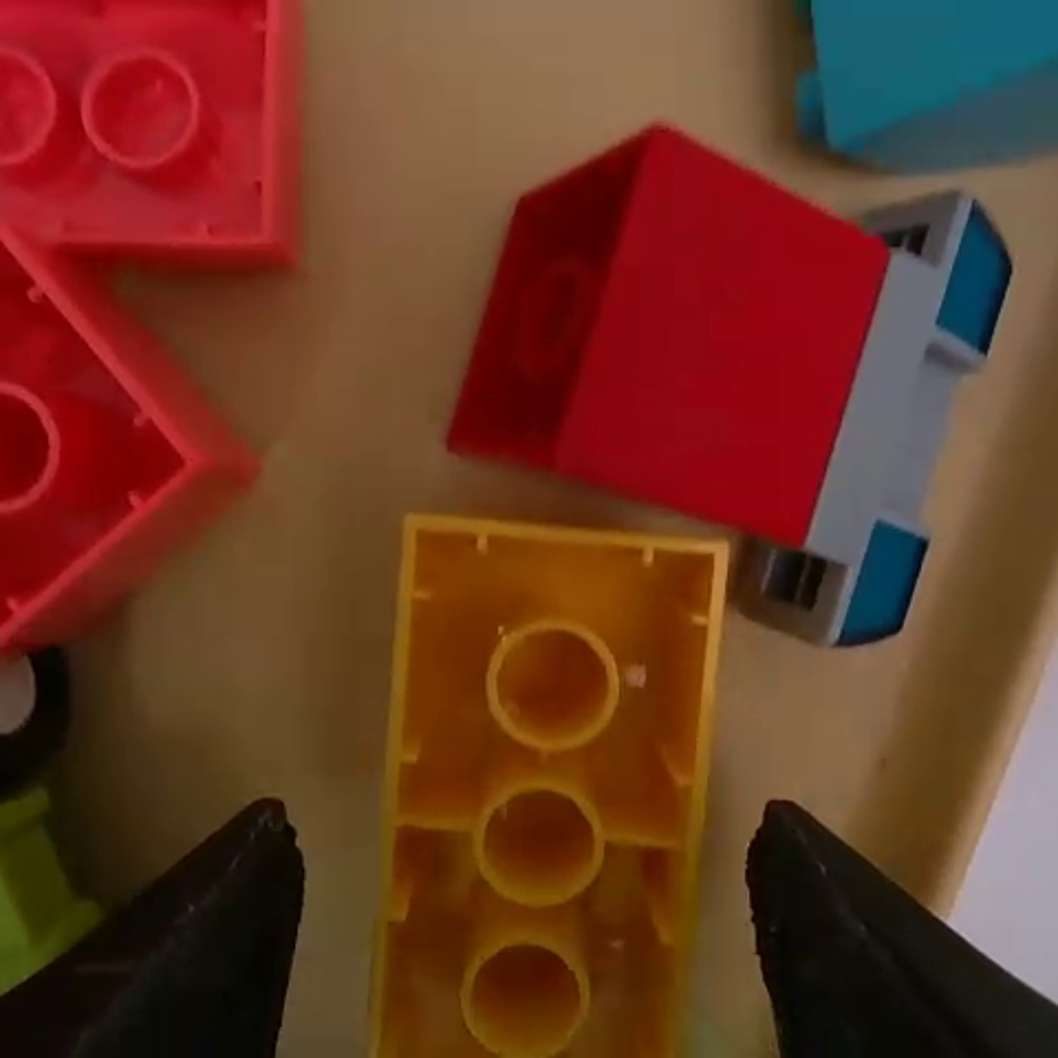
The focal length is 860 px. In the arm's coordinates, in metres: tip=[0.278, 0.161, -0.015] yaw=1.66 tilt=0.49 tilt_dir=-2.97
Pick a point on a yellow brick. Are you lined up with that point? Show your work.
Yellow brick: pixel (554, 761)
Going straight down, the gripper lands at: (521, 849)
Gap right in the image ≈ 0.003 m
Gap up in the image ≈ 0.011 m
Image right, in the arm's axes = (cos(yaw), sin(yaw)) = (cos(1.66), sin(1.66)) = (-0.089, 0.996)
Image up, in the arm's axes = (-sin(yaw), cos(yaw)) = (-0.996, -0.089)
Move = gap right · image right + gap up · image up = 0.003 · (-0.089, 0.996) + 0.011 · (-0.996, -0.089) = (-0.011, 0.002) m
Goal = tip + move = (0.278, 0.161) + (-0.011, 0.002) = (0.267, 0.163) m
Length of the move = √((-0.011)² + 0.002²) = 0.011 m
Lined up (within 0.02 m)? 0.011 < 0.02, so yes
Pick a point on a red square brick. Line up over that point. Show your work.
Red square brick: pixel (5, 452)
Going straight down, the gripper lands at: (521, 849)
Gap right in the image ≈ -0.055 m
Gap up in the image ≈ 0.044 m
Image right, in the arm's axes = (cos(yaw), sin(yaw)) = (cos(1.66), sin(1.66)) = (-0.089, 0.996)
Image up, in the arm's axes = (-sin(yaw), cos(yaw)) = (-0.996, -0.089)
Move = gap right · image right + gap up · image up = -0.055 · (-0.089, 0.996) + 0.044 · (-0.996, -0.089) = (-0.039, -0.059) m
Goal = tip + move = (0.278, 0.161) + (-0.039, -0.059) = (0.239, 0.102) m
Length of the move = √((-0.039)² + (-0.059)²) = 0.071 m
Lined up before moving (within 0.02 m)? 0.071 ≥ 0.02, so no
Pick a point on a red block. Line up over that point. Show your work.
Red block: pixel (719, 355)
Going straight down, the gripper lands at: (521, 849)
Gap right in the image ≈ 0.020 m
Gap up in the image ≈ 0.050 m
Image right, in the arm's axes = (cos(yaw), sin(yaw)) = (cos(1.66), sin(1.66)) = (-0.089, 0.996)
Image up, in the arm's axes = (-sin(yaw), cos(yaw)) = (-0.996, -0.089)
Move = gap right · image right + gap up · image up = 0.020 · (-0.089, 0.996) + 0.050 · (-0.996, -0.089) = (-0.052, 0.015) m
Goal = tip + move = (0.278, 0.161) + (-0.052, 0.015) = (0.226, 0.176) m
Length of the move = √((-0.052)² + 0.015²) = 0.054 m
Lined up before moving (within 0.02 m)? 0.054 ≥ 0.02, so no
